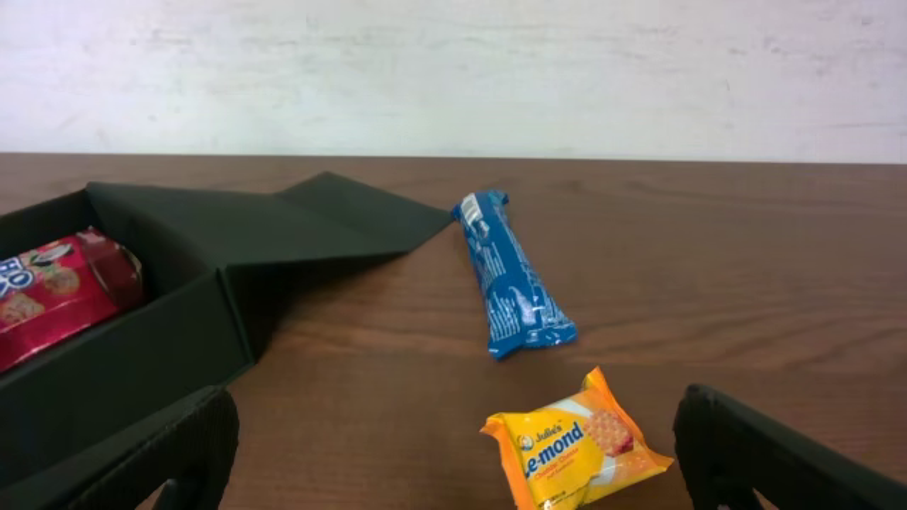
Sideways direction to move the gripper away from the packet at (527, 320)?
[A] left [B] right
A

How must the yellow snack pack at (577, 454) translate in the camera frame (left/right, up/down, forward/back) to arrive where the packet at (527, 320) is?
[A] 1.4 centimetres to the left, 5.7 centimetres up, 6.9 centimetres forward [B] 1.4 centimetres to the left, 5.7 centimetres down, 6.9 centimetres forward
A

